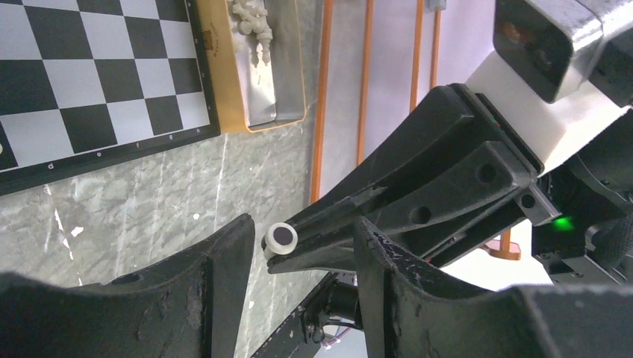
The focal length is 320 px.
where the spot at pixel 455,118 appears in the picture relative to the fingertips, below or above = above
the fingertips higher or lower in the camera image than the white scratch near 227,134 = lower
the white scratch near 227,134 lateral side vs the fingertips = left
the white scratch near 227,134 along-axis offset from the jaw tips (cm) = 20
